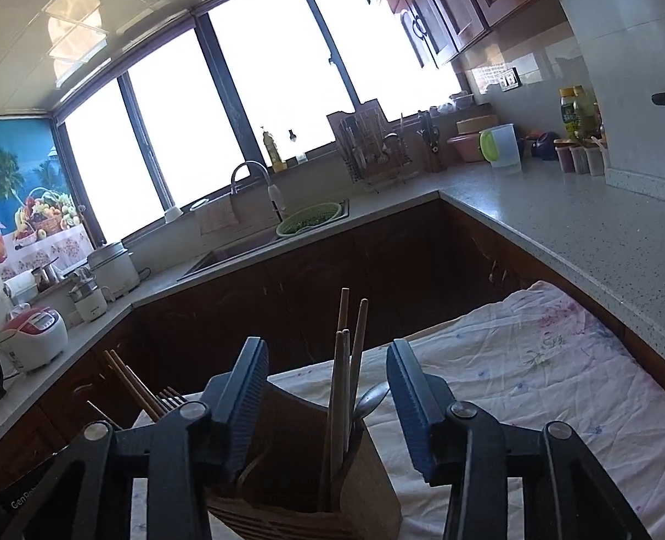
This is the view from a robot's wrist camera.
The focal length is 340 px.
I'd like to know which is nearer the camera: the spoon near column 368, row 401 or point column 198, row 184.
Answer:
spoon near column 368, row 401
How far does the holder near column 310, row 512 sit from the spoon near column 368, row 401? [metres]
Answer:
0.09
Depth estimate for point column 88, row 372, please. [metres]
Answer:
1.02
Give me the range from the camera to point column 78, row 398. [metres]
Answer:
0.92
